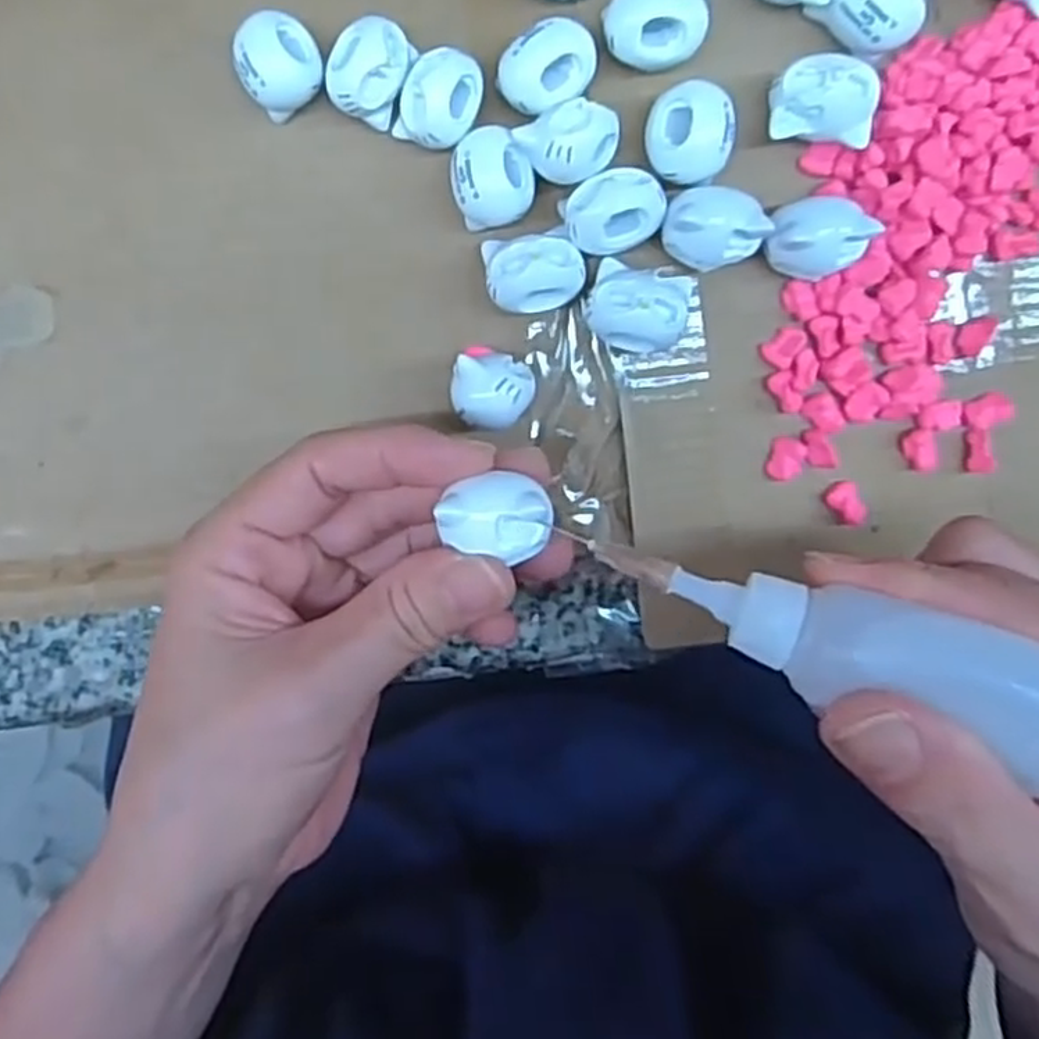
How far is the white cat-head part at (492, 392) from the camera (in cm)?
25.1
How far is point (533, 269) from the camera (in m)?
0.242
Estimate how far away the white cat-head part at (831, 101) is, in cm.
24.6
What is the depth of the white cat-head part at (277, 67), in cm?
25.3
